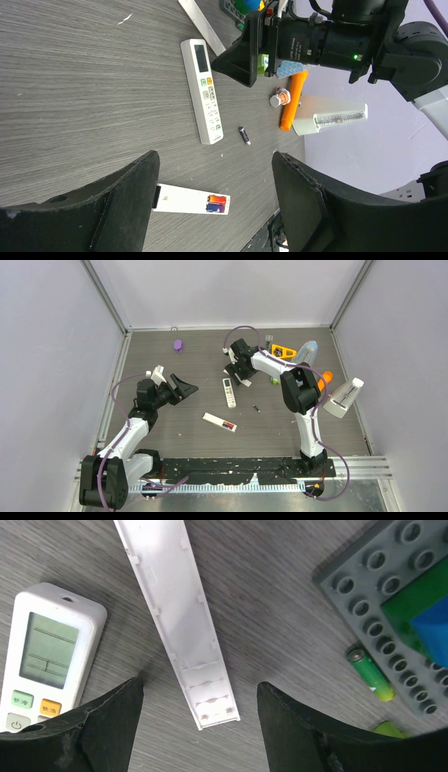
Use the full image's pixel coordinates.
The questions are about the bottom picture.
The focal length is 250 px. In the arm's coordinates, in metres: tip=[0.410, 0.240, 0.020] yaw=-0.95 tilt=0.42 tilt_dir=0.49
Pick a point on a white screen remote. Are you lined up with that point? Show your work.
White screen remote: at (50, 655)
Going straight down, the gripper lands at: (198, 680)
Gap right in the picture ≈ -0.073 m
Gap up in the picture ≈ 0.027 m
Picture right, in the arm's axes = (cos(yaw), sin(yaw)) = (cos(-0.95), sin(-0.95)) = (0.582, -0.813)
Picture up, in the arm's axes = (-sin(yaw), cos(yaw)) = (0.813, 0.582)
Move = gap right · picture right + gap up · picture up = -0.073 · (0.582, -0.813) + 0.027 · (0.813, 0.582) = (-0.021, 0.075) m
Target = tip + move = (0.410, 0.240) + (-0.021, 0.075) = (0.389, 0.315) m
Length of the move = √((-0.021)² + 0.075²) = 0.078 m
Lined up (within 0.02 m)? 0.078 ≥ 0.02, so no
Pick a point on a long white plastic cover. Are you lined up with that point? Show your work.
Long white plastic cover: at (172, 602)
Going straight down, the gripper lands at: (198, 680)
Gap right in the picture ≈ -0.013 m
Gap up in the picture ≈ 0.049 m
Picture right, in the arm's axes = (cos(yaw), sin(yaw)) = (cos(-0.95), sin(-0.95)) = (0.582, -0.813)
Picture up, in the arm's axes = (-sin(yaw), cos(yaw)) = (0.813, 0.582)
Move = gap right · picture right + gap up · picture up = -0.013 · (0.582, -0.813) + 0.049 · (0.813, 0.582) = (0.032, 0.039) m
Target = tip + move = (0.410, 0.240) + (0.032, 0.039) = (0.442, 0.279) m
Length of the move = √(0.032² + 0.039²) = 0.050 m
Lined up (within 0.02 m)? 0.050 ≥ 0.02, so no
